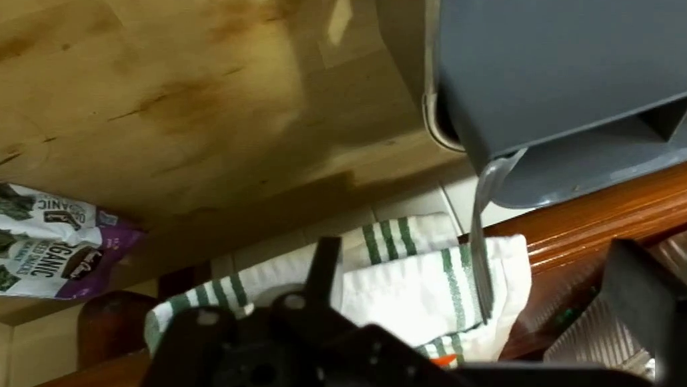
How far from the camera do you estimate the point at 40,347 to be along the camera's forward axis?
543 mm

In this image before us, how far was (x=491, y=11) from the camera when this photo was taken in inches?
9.06

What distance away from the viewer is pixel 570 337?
0.41 meters

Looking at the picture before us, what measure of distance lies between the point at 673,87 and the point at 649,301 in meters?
0.10

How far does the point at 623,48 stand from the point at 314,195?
293 millimetres

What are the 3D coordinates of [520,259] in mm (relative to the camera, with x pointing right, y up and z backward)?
(108, -40, -292)

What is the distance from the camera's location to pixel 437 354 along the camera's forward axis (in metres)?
0.33

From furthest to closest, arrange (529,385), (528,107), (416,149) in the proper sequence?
1. (416,149)
2. (528,107)
3. (529,385)

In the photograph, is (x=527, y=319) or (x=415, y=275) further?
(x=527, y=319)

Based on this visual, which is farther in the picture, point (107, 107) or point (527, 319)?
point (527, 319)

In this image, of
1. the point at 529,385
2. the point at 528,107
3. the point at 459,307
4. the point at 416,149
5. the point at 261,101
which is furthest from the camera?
the point at 416,149

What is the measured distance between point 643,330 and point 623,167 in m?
0.12

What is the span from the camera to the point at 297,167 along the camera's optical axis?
1.340 feet

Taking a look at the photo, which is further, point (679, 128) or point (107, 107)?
point (107, 107)

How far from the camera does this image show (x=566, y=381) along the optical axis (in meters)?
0.09

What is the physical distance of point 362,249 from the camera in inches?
11.74

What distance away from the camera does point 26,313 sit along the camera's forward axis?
1.541 ft

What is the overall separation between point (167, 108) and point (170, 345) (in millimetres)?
251

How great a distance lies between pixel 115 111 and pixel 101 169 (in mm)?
57

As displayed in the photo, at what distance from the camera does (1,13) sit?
0.25 metres

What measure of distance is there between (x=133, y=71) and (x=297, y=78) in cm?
9.9

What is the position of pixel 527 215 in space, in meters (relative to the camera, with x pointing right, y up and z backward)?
(0.122, -0.014, -0.314)

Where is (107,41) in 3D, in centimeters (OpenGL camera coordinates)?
(-12.6, 8.2, -27.5)
